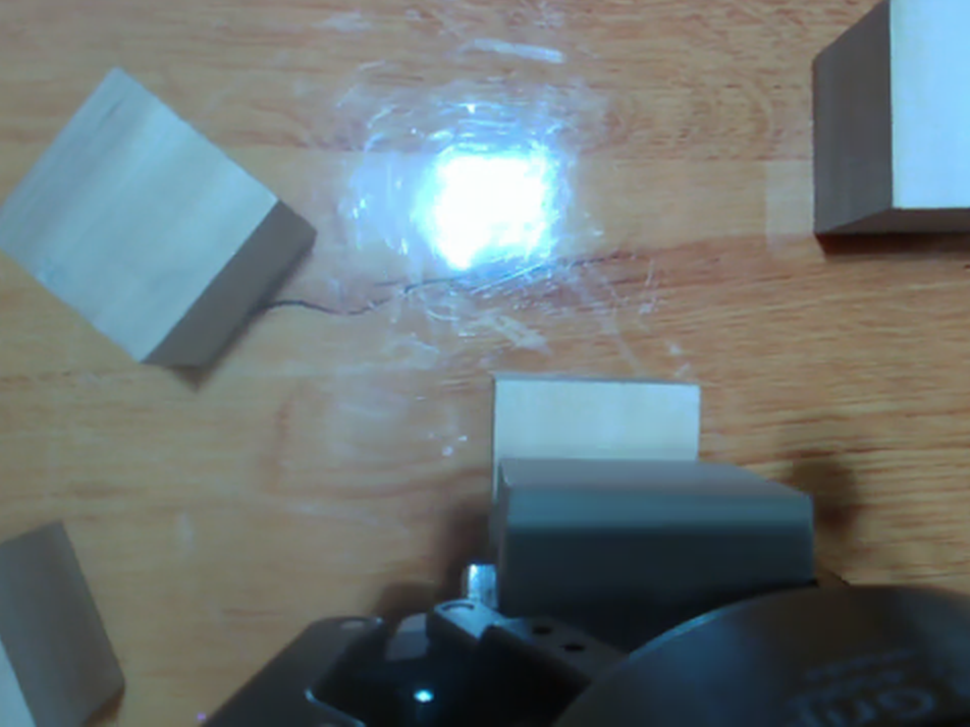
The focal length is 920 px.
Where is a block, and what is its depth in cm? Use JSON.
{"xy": [143, 227], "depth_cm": 25.5}
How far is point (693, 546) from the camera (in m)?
0.157
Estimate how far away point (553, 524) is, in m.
0.156
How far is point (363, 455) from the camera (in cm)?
31.5
